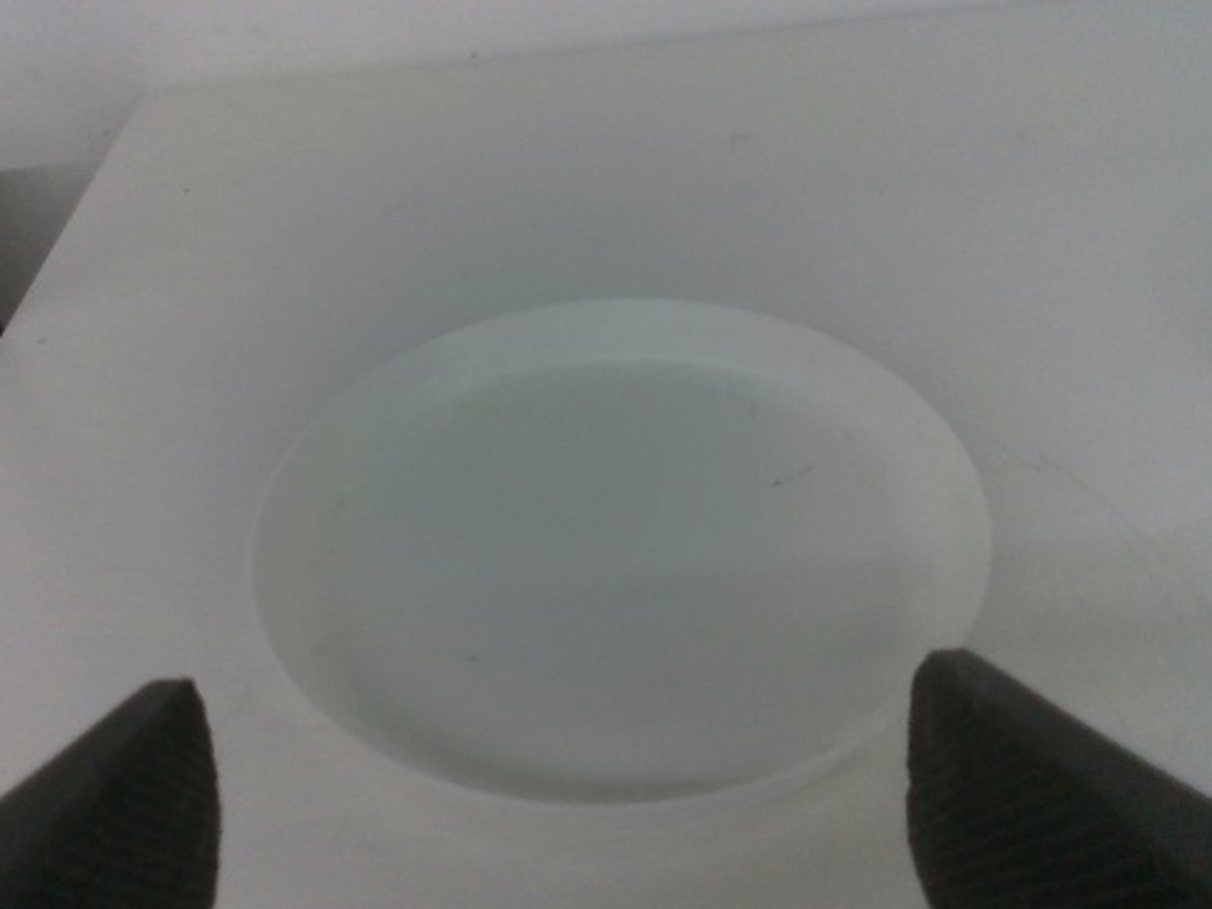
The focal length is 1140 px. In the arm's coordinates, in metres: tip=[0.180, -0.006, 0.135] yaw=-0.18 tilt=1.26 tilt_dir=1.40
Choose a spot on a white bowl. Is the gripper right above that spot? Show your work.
White bowl: pixel (612, 541)
Going straight down, the gripper lands: below the picture
Gap right in the picture ≈ 0.012 m
Gap up in the picture ≈ 0.152 m
Picture right, in the arm's axes = (cos(yaw), sin(yaw)) = (cos(-0.18), sin(-0.18)) = (0.984, -0.179)
Picture up, in the arm's axes = (-sin(yaw), cos(yaw)) = (0.179, 0.984)
Move = gap right × picture right + gap up × picture up = 0.012 × (0.984, -0.179) + 0.152 × (0.179, 0.984) = (0.039, 0.147) m
Goal = tip + move = (0.180, -0.006) + (0.039, 0.147) = (0.219, 0.141) m
Distance to move = √(0.039² + 0.147²) = 0.152 m
Lined up (within 0.02 m)? 0.152 ≥ 0.02, so no
